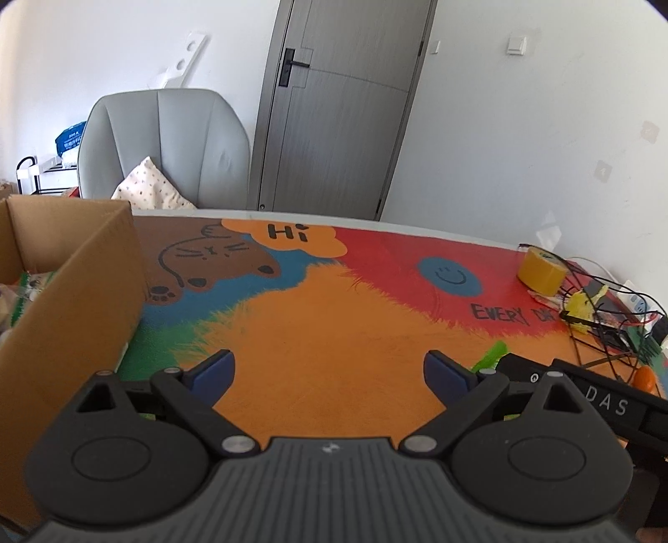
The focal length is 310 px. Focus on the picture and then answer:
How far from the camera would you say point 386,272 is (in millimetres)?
360

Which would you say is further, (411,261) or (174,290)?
(411,261)

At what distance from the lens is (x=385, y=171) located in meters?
1.85

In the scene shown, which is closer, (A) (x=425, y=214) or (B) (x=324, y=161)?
(A) (x=425, y=214)

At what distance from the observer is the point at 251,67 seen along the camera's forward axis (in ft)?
4.39

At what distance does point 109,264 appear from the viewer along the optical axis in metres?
0.15

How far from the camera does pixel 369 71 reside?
1.46 metres

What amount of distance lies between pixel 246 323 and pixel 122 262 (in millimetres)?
116

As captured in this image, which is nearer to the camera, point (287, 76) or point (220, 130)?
point (220, 130)

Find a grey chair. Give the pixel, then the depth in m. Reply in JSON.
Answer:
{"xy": [168, 146], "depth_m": 0.679}

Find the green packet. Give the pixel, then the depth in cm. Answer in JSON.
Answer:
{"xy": [489, 354], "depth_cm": 21.2}

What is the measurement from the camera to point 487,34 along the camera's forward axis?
889 mm

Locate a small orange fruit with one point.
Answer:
[645, 379]

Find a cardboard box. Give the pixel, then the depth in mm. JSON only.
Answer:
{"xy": [70, 301], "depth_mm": 110}

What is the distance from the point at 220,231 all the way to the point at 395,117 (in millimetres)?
1663

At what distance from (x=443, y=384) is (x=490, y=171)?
1.15m

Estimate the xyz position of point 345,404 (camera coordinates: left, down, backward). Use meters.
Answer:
(-0.011, 0.087, -0.205)

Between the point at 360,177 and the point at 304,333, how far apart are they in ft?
5.74

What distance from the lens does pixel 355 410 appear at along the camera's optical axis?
20.2cm

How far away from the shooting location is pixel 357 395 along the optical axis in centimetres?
21.3

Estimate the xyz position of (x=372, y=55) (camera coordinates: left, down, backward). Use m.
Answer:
(-0.239, -1.256, -1.402)
